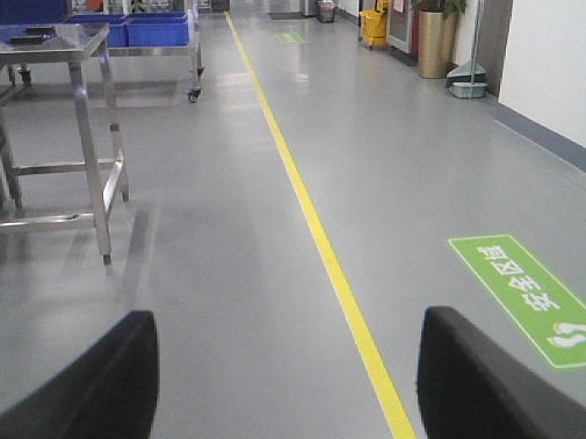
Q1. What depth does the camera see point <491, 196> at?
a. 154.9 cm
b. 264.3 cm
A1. b. 264.3 cm

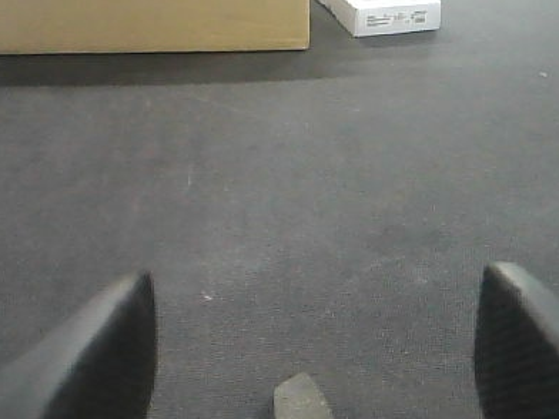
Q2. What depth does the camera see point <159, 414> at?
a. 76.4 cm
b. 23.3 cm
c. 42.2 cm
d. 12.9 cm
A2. c. 42.2 cm

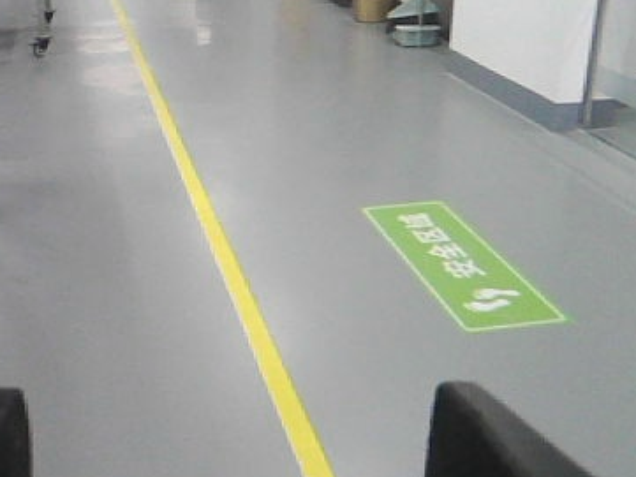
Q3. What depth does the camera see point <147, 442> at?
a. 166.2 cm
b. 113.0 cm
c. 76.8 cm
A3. a. 166.2 cm

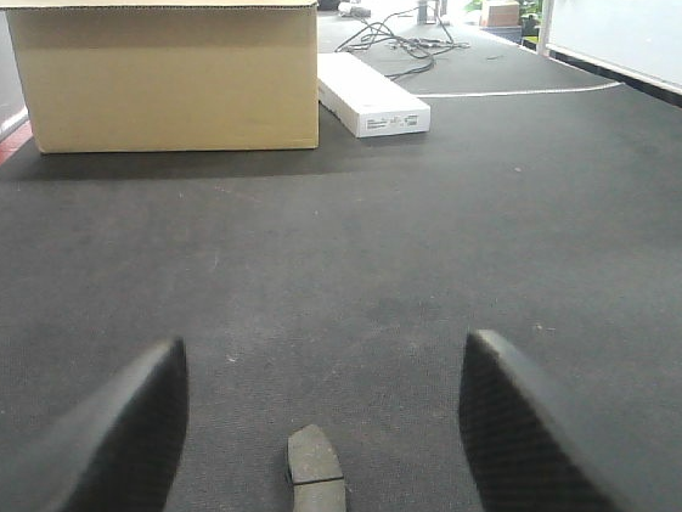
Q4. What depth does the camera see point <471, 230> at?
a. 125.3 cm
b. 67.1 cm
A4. b. 67.1 cm

